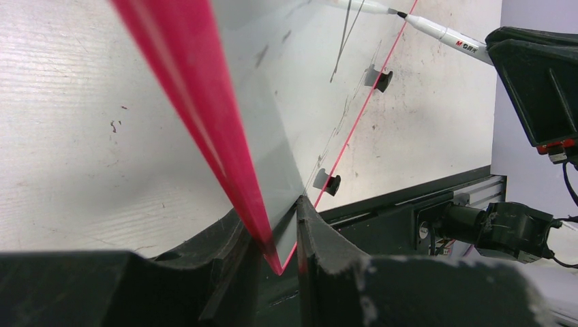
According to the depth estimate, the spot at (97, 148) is 0.21 m from the camera.
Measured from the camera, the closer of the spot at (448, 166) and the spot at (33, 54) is the spot at (33, 54).
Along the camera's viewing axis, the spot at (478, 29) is 0.56 m out.
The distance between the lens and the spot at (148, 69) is 0.23 m.
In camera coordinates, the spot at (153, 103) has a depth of 0.23 m.
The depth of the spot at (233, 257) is 0.09 m.
